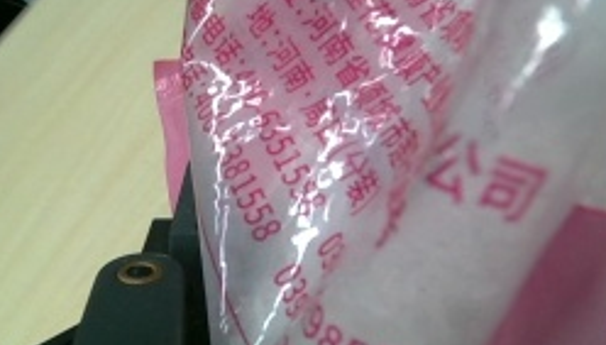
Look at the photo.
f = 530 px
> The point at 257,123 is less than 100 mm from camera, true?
yes
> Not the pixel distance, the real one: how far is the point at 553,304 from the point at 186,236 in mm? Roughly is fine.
58 mm
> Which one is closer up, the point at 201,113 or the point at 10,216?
the point at 201,113
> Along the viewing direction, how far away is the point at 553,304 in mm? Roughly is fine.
58 mm
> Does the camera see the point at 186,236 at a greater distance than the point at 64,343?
yes
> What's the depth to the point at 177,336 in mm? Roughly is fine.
65 mm
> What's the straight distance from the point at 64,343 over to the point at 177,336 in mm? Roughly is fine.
19 mm
